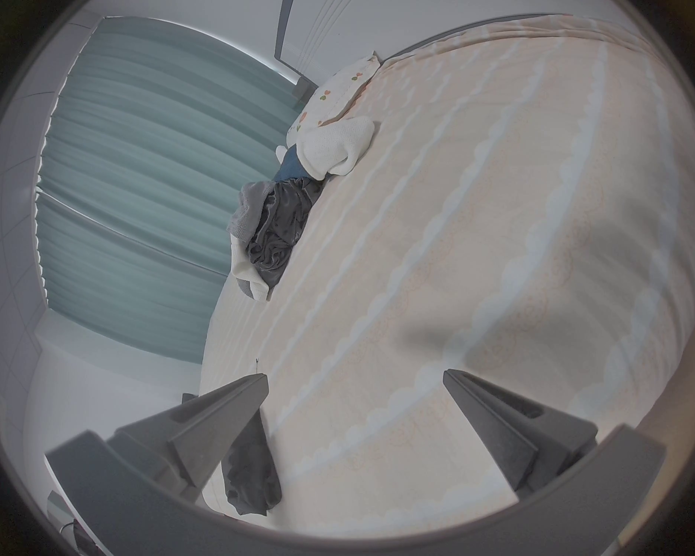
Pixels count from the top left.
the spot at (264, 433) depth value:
9.6 inches
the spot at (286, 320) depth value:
11.9 inches
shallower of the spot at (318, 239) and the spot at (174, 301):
the spot at (318, 239)
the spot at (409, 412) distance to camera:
4.4 inches
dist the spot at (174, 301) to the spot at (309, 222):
84.7 inches
